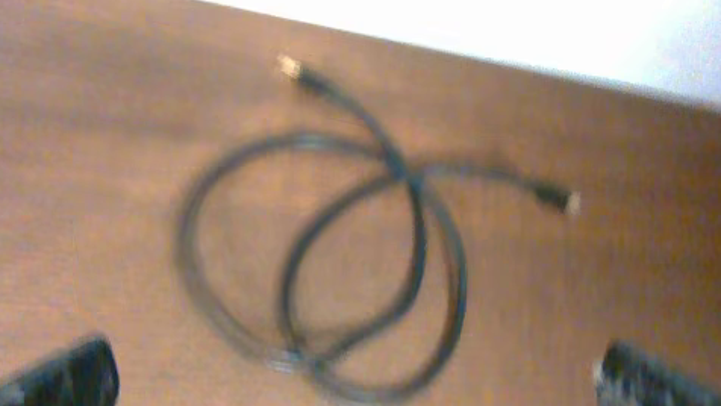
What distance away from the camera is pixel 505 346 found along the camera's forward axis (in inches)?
12.40

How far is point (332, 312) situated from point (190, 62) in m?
0.187

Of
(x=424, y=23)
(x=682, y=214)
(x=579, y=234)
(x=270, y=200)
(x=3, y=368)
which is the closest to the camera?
(x=3, y=368)

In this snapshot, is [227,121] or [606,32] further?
[606,32]

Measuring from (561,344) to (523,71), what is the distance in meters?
0.220

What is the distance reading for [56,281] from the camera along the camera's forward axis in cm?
25.2

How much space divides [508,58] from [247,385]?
11.74 inches

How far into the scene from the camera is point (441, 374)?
0.969 feet

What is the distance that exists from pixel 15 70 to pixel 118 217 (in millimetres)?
111

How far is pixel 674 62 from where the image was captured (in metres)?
0.373

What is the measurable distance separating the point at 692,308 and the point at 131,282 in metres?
0.395

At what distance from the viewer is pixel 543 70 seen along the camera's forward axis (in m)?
0.410

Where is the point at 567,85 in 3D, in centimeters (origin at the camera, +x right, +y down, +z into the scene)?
(17.9, -10.2, 42.3)

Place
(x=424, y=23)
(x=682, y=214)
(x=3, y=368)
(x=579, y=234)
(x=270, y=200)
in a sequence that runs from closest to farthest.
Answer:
(x=3, y=368)
(x=270, y=200)
(x=424, y=23)
(x=579, y=234)
(x=682, y=214)

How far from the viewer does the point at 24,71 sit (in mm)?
287

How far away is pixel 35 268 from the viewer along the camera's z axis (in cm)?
25.1

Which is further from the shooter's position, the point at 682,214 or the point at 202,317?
the point at 682,214

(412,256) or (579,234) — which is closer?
(412,256)

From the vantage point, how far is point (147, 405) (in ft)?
0.800

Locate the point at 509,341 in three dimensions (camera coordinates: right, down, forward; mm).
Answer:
(96, 89, 317)

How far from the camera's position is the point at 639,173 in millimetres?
413

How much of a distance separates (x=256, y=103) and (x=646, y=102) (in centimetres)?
35.4

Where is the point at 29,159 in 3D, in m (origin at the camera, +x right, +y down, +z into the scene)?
(-0.184, -0.024, 0.270)
